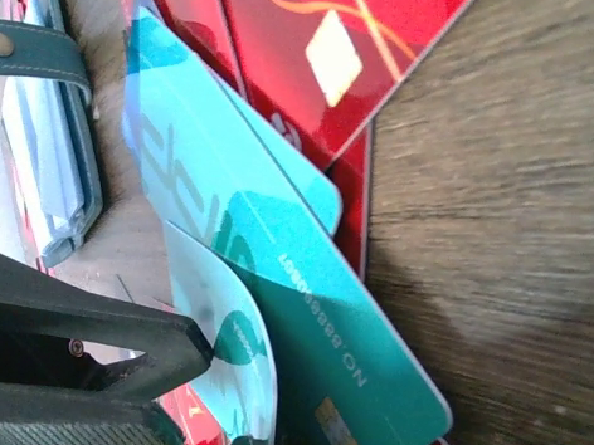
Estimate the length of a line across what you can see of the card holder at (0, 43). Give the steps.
True span ~ 8.8 cm
Edges: (6, 20), (90, 226)
Apparent span = sqrt((90 - 6)**2 + (226 - 20)**2) = 222 px
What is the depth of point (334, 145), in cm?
7.3
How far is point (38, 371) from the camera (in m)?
0.150
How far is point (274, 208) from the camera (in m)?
0.086
